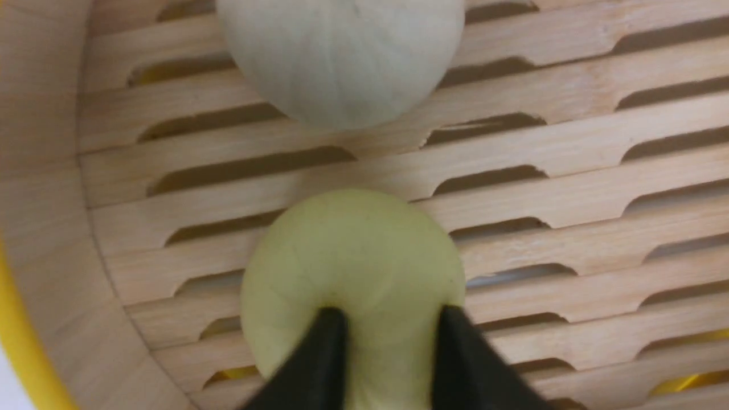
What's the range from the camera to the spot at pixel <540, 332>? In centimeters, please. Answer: Close to 14.1 cm.
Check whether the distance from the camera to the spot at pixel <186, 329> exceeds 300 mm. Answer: No.
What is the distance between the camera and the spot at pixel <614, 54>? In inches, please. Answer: It's about 5.3 in away.
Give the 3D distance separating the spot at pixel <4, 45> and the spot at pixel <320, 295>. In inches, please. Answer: They're about 3.1 in apart.
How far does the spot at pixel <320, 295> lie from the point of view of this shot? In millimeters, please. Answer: It's roughly 108 mm from the lens.
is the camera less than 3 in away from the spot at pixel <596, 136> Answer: No.
